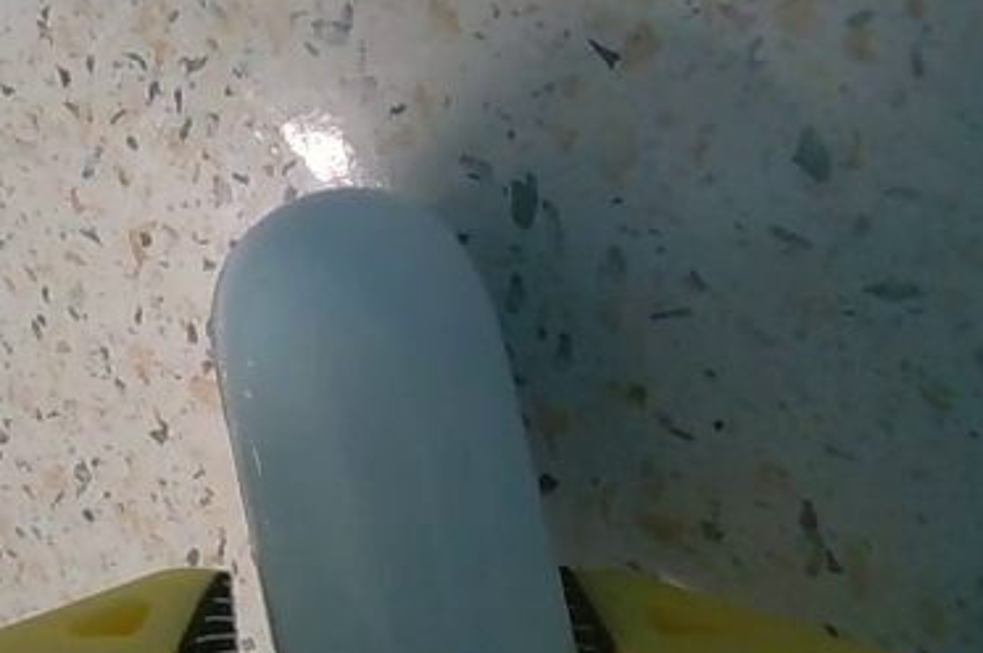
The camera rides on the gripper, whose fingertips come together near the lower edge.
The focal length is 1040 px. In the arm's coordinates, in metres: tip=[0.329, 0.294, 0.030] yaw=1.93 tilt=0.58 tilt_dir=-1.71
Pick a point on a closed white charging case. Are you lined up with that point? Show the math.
Closed white charging case: pixel (396, 467)
Spot straight below the gripper: (393, 622)
Offset right in the picture ≈ 0.009 m
Offset up in the picture ≈ 0.023 m
Picture right, in the arm's axes = (cos(yaw), sin(yaw)) = (cos(1.93), sin(1.93)) = (-0.352, 0.936)
Picture up, in the arm's axes = (-sin(yaw), cos(yaw)) = (-0.936, -0.352)
Move = offset right × picture right + offset up × picture up = 0.009 × (-0.352, 0.936) + 0.023 × (-0.936, -0.352) = (-0.025, 0.000) m
Target = tip + move = (0.329, 0.294) + (-0.025, 0.000) = (0.304, 0.294) m
Length of the move = √((-0.025)² + 0.000²) = 0.025 m
Lined up (within 0.02 m)? 0.025 ≥ 0.02, so no
